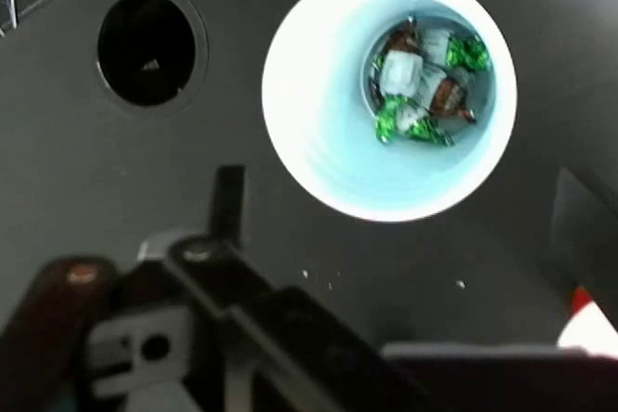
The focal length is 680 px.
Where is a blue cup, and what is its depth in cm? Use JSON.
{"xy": [397, 181], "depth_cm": 29.6}
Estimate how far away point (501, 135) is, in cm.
24.6
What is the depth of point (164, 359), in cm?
11.7
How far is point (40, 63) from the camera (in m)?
0.460
